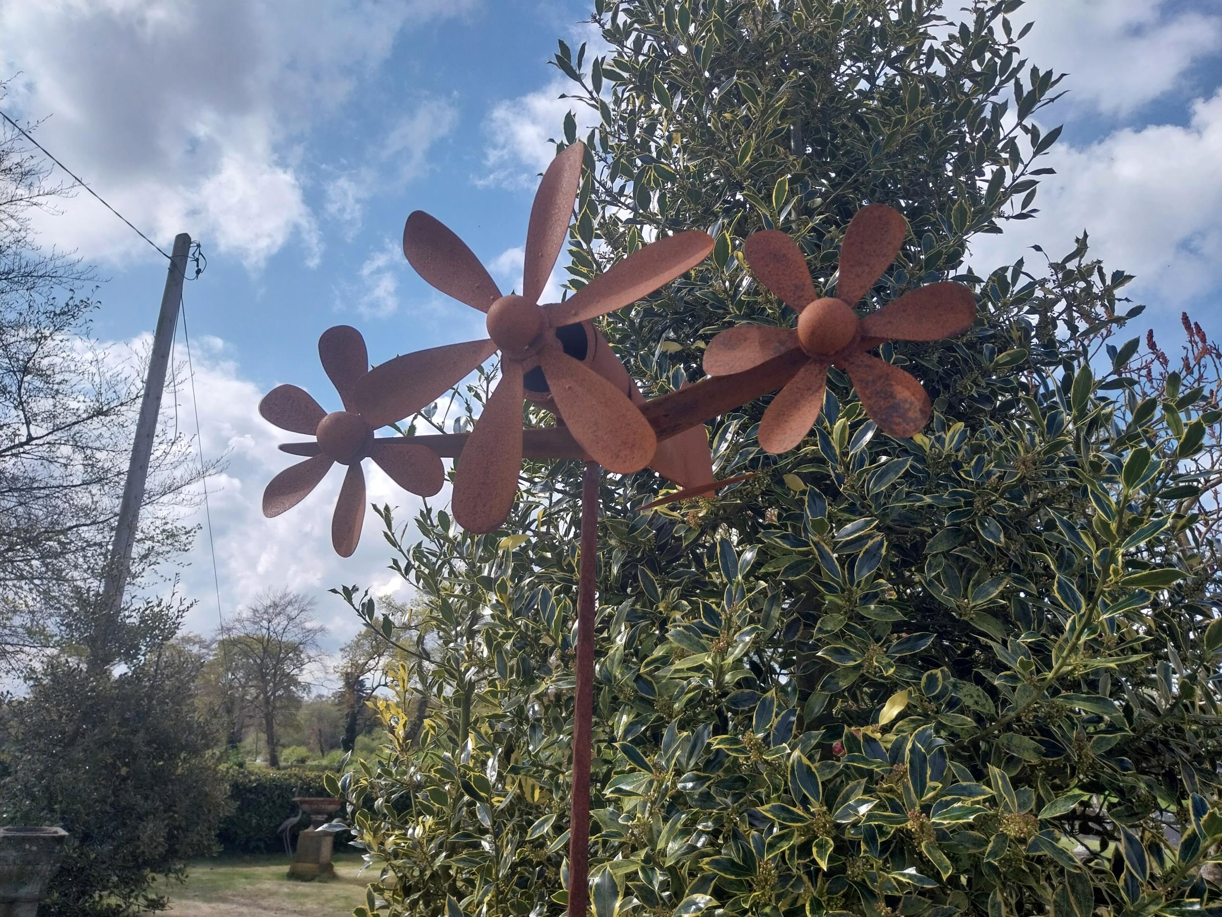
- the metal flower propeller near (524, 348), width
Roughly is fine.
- 0.45 m
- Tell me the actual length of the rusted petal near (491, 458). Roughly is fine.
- 0.20 m
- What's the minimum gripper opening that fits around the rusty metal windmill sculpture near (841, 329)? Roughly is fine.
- 0.28 m
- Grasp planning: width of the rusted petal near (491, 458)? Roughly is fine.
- 0.07 m
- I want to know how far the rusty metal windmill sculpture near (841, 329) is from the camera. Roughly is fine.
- 1.04 m
